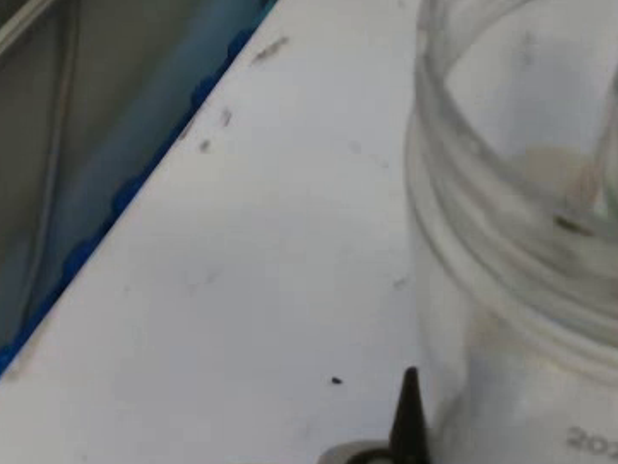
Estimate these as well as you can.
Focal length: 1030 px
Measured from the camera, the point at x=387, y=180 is 358 millimeters away.
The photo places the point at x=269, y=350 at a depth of 316 millimeters.
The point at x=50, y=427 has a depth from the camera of 300 millimeters.
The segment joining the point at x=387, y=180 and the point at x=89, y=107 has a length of 401 millimeters.
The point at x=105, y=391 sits 308 millimeters from the camera.
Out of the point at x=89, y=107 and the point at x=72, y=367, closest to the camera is the point at x=72, y=367.
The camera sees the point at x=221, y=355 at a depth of 315 millimeters.
